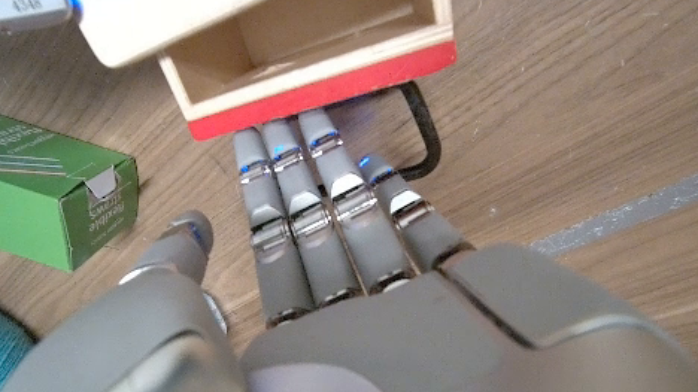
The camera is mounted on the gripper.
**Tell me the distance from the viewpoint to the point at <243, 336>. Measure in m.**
The point at <243, 336> sits about 0.343 m away.

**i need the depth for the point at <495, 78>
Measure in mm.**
223 mm.

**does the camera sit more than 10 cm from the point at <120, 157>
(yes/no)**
Yes

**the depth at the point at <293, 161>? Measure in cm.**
It's roughly 13.5 cm from the lens.

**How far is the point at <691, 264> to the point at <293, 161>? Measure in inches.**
About 12.1 in, straight-line.

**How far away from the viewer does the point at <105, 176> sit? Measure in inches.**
Maybe 9.2 in.

